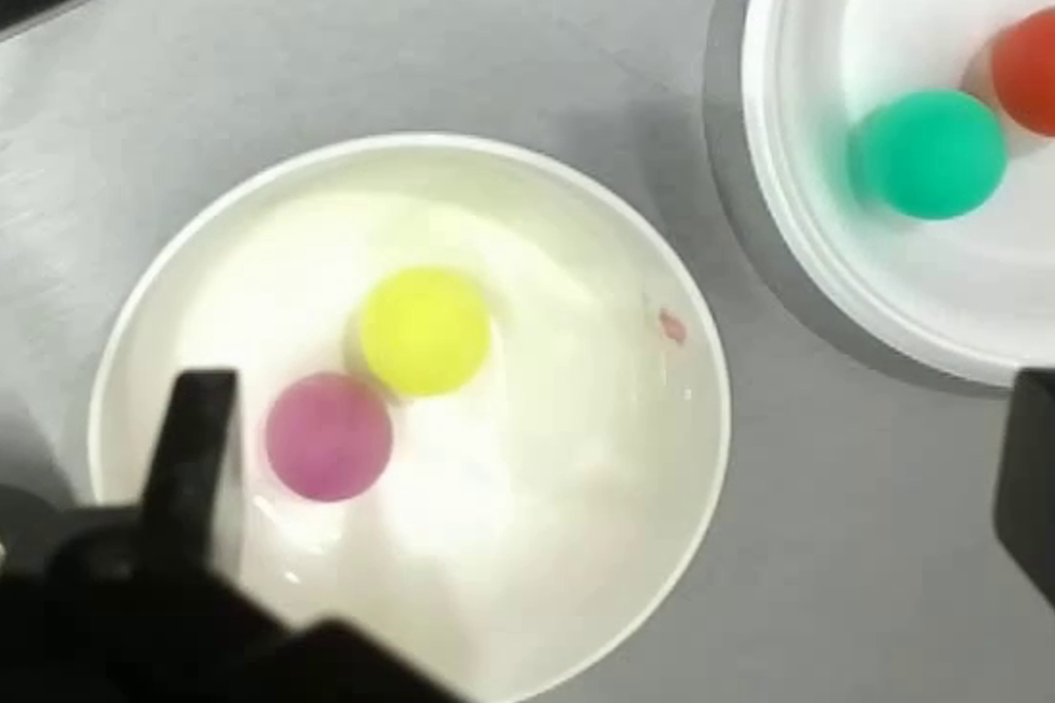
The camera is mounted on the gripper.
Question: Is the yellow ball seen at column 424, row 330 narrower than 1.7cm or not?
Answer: No.

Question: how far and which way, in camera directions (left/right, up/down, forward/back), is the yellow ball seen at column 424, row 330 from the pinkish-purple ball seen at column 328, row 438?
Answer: Right by 2.8cm; up by 3.4cm; back by 1.7cm.

